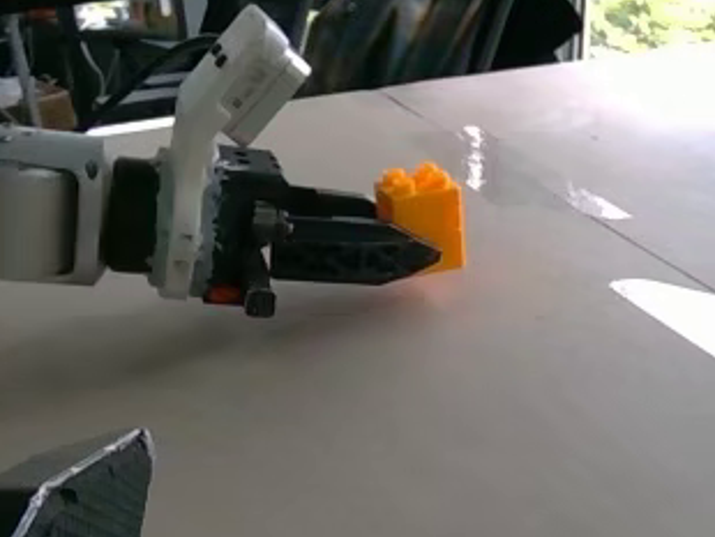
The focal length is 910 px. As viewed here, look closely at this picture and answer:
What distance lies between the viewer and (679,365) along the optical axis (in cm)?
35.0

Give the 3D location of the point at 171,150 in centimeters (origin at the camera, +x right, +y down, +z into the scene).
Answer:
(-7.1, -4.4, 35.9)

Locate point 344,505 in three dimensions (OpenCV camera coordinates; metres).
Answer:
(-0.004, 0.076, 0.284)

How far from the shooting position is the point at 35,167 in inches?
14.15

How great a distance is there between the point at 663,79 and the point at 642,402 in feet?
1.710

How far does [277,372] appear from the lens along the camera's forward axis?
0.363 metres

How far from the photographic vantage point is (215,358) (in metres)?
0.376

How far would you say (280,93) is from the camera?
36.5cm

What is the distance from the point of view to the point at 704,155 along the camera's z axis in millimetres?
584

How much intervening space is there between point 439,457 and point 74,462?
0.761 feet

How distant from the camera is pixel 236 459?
1.017 feet

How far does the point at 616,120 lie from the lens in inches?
26.35

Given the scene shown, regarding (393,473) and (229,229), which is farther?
(229,229)

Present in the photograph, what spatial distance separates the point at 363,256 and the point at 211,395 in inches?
3.57

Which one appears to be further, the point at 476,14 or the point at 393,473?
the point at 476,14

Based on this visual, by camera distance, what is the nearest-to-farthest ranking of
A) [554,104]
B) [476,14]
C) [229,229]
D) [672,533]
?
[672,533] → [229,229] → [554,104] → [476,14]

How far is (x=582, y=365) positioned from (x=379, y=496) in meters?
0.111

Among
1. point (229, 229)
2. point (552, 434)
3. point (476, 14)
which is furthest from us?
point (476, 14)

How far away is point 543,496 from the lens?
282 millimetres

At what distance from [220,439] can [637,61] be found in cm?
65.4

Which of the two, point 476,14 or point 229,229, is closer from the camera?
point 229,229

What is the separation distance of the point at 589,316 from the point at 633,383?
0.056 m

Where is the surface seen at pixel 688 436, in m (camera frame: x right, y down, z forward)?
(0.113, 0.058, 0.306)
